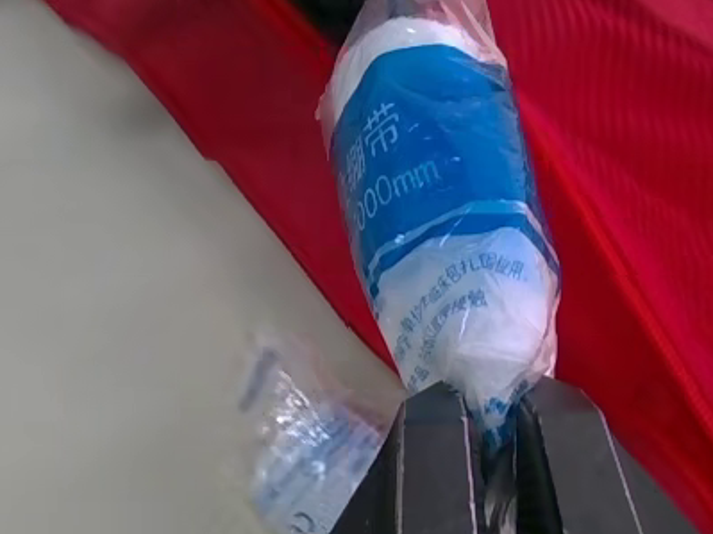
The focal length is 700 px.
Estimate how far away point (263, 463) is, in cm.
15.6
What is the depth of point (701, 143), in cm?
20.6
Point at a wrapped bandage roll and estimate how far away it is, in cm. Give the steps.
Pixel: (442, 200)
Opposite edges: (344, 215), (530, 166)
Span in pixels = sqrt((530 - 344)^2 + (215 - 166)^2) = 192 px
Actual span: about 3.2 cm
Distance from the camera = focal length * actual span / span in pixels = 700 * 3.2 / 192 = 11.7 cm
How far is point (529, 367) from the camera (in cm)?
9.3
